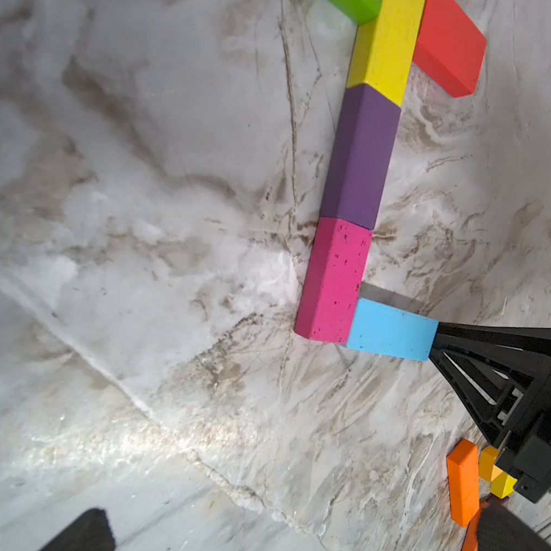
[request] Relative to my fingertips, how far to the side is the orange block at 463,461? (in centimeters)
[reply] Right by 15.4 cm.
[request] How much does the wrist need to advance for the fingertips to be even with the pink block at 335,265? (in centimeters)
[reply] 11.9 cm.
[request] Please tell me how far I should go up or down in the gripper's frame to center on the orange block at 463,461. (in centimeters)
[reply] Down by 17.5 cm.
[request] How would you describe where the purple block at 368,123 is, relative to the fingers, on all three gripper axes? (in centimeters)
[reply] Right by 3.7 cm; up by 8.5 cm; forward by 14.2 cm.
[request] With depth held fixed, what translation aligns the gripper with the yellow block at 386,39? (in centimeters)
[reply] Right by 4.5 cm; up by 11.9 cm.
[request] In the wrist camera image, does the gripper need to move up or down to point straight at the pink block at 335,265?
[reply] Up.
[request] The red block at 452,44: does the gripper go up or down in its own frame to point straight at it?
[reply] Up.
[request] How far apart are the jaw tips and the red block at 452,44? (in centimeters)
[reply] 23.9 cm.
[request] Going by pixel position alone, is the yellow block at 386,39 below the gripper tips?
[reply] No.
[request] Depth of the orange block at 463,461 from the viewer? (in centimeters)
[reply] 33.5 cm.
